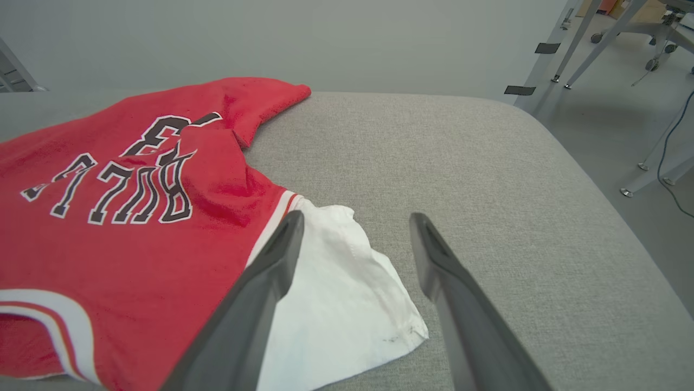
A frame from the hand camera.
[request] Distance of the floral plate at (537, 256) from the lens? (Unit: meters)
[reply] I don't see the floral plate anywhere in the frame.
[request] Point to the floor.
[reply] (623, 136)
